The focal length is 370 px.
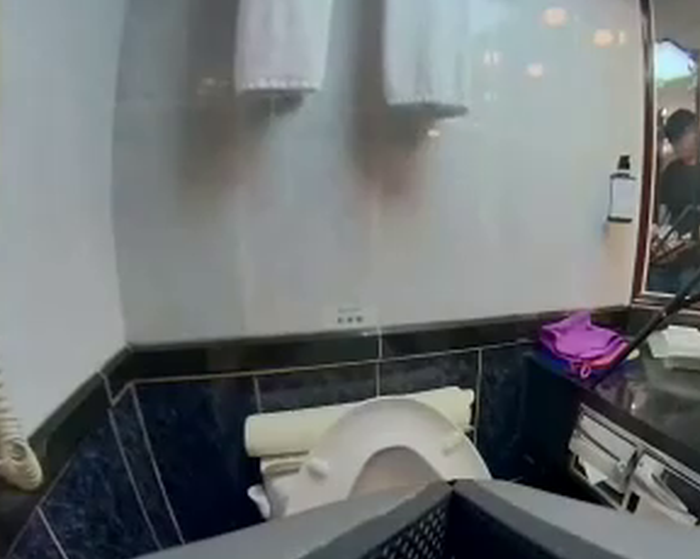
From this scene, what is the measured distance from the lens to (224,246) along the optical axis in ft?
2.104

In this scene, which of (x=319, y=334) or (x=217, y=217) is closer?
(x=217, y=217)

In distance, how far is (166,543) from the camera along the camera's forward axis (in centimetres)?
63.0

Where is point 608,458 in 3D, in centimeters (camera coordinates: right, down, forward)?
(45.4, 33.0, 51.0)

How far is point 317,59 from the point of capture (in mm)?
523

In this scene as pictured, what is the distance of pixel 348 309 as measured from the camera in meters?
0.693

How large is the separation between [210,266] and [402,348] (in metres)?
0.386

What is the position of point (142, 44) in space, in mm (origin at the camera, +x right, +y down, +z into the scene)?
(-372, -393, 562)

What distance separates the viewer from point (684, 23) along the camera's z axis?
68.8cm

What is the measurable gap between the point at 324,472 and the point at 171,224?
0.466 meters

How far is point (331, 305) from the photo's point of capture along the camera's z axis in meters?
0.686

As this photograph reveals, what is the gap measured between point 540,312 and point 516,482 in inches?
19.14

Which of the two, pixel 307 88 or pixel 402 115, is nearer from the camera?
pixel 307 88

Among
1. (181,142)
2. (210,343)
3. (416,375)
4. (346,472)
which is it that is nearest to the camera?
(346,472)

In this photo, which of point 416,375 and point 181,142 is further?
point 416,375

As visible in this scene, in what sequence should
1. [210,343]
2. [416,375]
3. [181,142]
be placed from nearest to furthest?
1. [181,142]
2. [210,343]
3. [416,375]

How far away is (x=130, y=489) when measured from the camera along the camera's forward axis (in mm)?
551

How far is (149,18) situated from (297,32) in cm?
28.7

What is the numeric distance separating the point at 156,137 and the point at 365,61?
379 mm

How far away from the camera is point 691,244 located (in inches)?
29.94

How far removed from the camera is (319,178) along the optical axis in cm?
64.5

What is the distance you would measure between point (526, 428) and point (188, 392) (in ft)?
2.475

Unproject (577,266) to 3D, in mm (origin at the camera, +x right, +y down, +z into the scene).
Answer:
(532, -37, 757)
